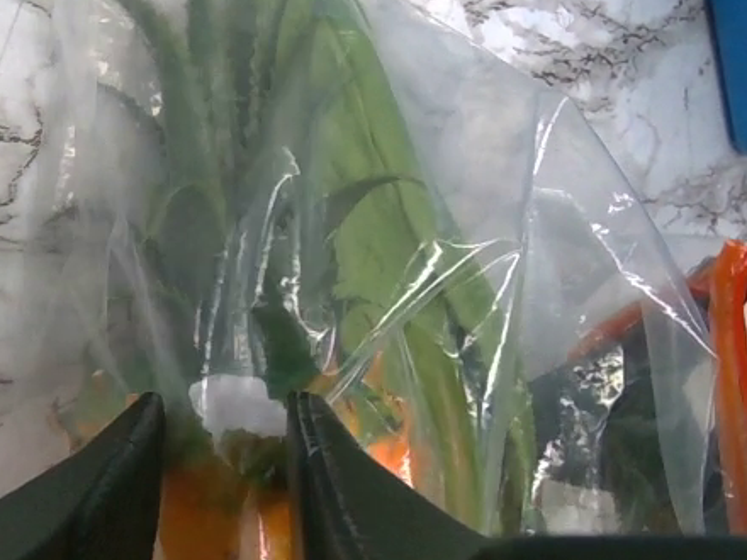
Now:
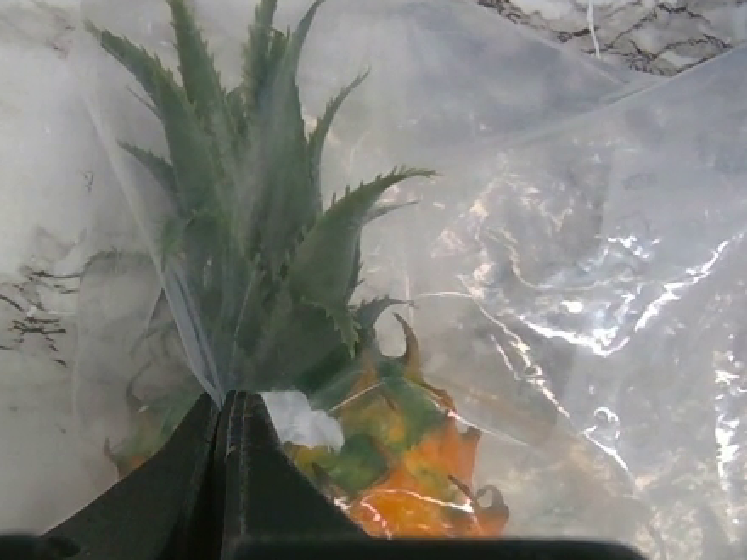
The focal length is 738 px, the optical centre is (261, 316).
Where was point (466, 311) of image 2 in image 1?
hidden
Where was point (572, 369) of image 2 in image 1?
hidden
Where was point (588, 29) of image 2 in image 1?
out of view
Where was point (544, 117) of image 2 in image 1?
[376, 15]
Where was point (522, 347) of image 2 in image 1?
hidden
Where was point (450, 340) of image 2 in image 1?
hidden
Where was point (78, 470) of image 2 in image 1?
out of view
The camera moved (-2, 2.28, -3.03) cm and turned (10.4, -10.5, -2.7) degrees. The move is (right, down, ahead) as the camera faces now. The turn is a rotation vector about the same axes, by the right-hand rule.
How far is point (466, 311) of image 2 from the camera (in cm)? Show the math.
In image 1: hidden, so can't triangulate
Depth ≈ 27.1 cm
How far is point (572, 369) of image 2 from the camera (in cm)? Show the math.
In image 1: hidden, so can't triangulate
Depth ≈ 28.8 cm
